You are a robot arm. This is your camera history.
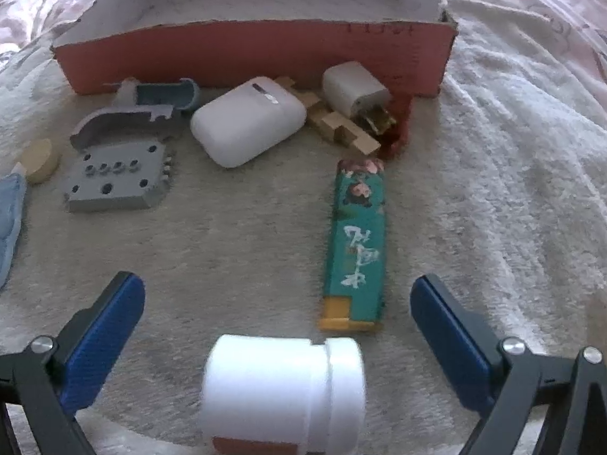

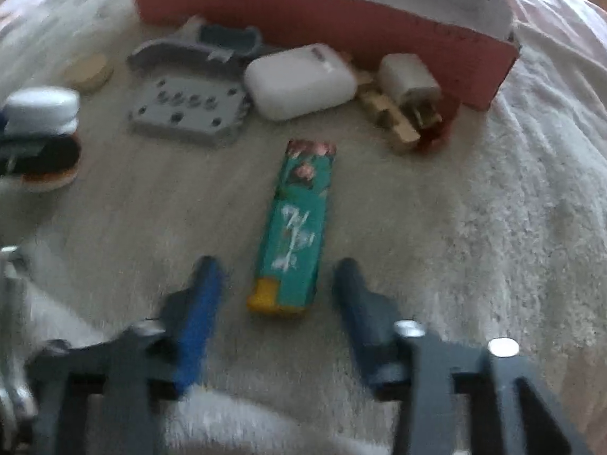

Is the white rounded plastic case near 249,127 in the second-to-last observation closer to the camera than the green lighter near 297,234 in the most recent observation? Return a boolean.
False
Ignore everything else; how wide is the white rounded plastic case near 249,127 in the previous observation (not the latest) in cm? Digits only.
5.3
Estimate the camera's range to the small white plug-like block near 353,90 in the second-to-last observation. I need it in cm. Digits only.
15.7
